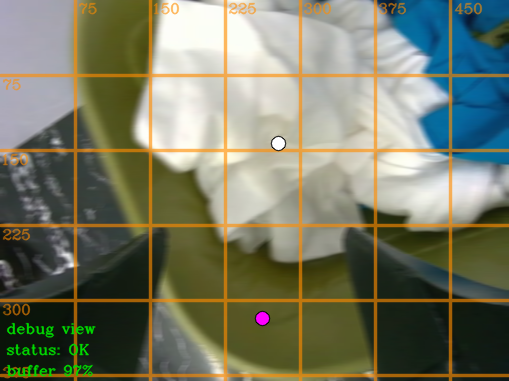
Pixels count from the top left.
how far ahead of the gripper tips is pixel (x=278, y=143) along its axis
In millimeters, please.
86

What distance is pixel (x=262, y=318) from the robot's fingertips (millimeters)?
101

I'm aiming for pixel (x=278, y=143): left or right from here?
right

